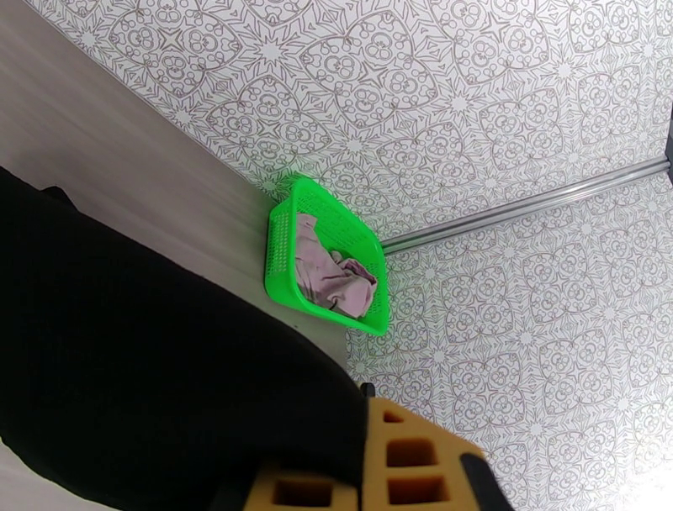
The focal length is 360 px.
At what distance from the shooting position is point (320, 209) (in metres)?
0.752

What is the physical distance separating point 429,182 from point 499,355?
415 mm

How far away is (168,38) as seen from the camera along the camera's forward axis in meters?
0.387

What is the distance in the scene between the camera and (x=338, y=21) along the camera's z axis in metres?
0.407

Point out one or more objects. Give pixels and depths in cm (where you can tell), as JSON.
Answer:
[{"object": "bright green mesh plastic basket", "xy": [282, 252]}, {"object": "crumpled dusty pink cloth garment", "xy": [328, 273], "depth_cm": 82.0}]

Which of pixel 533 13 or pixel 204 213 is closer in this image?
pixel 533 13

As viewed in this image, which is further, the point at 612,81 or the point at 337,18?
the point at 612,81

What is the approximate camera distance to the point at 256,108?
1.746 feet

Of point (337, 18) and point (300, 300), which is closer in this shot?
point (337, 18)

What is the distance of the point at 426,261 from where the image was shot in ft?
2.915

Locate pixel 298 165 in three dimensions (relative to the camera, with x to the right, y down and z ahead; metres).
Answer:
(-0.099, -0.154, 0.664)

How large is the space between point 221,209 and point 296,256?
0.196m

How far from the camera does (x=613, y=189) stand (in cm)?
68.4

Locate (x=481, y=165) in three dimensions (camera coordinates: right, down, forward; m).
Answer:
(0.272, -0.167, 0.680)

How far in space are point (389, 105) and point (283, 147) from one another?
0.206 metres

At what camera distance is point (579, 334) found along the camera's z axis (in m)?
0.637

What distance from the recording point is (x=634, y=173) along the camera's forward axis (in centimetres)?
64.3

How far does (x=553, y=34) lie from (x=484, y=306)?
1.977ft
